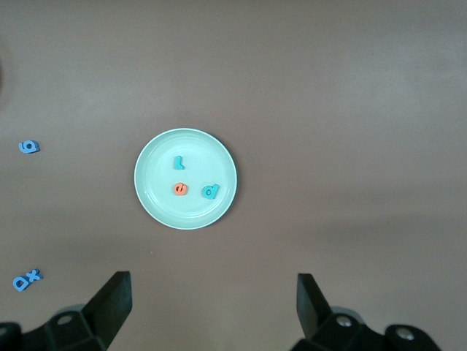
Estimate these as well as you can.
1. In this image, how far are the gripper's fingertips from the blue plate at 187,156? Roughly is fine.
417 mm
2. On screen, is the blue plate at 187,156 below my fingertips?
no
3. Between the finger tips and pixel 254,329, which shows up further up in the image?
the finger tips
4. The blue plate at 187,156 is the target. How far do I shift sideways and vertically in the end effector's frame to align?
81 mm left and 52 mm up
